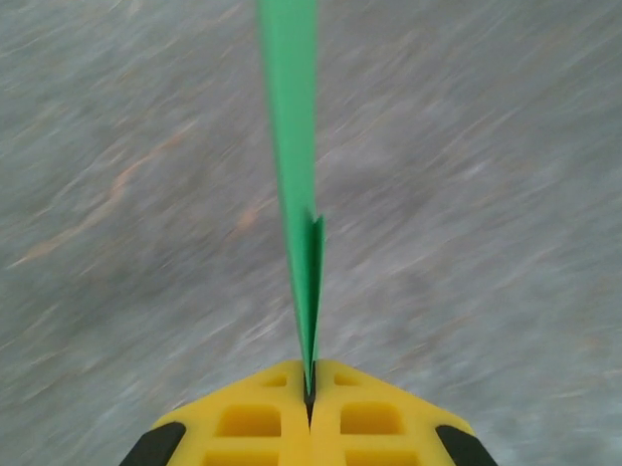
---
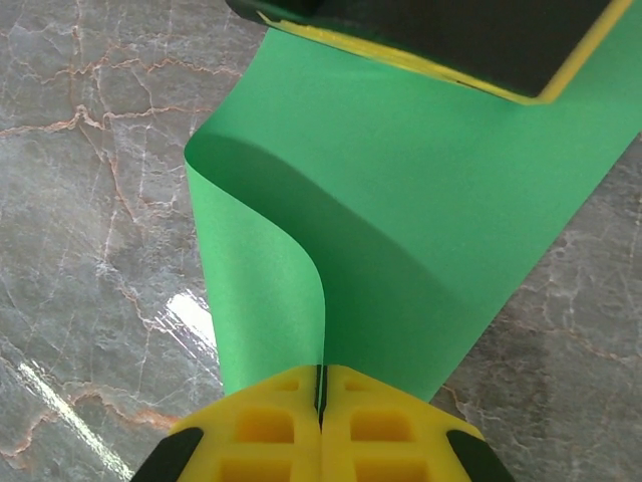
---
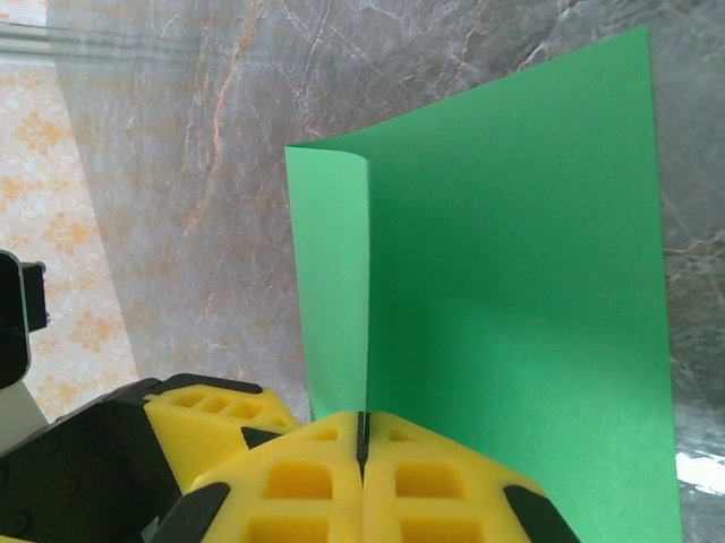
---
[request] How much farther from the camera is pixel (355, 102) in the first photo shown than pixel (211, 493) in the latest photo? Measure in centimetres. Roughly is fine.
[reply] 31 cm.
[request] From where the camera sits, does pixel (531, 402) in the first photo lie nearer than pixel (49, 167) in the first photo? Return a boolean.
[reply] True
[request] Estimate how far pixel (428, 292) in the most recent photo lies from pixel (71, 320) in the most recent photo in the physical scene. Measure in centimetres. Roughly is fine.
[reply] 64 cm.
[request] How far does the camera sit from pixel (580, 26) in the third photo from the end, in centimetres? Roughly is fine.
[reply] 42 cm.
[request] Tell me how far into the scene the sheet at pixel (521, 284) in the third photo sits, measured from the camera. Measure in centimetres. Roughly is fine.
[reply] 10 cm.
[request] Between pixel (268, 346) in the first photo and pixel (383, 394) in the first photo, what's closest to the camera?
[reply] Pixel (383, 394) in the first photo.
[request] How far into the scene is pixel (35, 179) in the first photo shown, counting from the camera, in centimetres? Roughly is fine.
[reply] 33 cm.
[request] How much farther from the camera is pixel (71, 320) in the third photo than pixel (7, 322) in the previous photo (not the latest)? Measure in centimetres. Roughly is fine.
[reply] 46 cm.
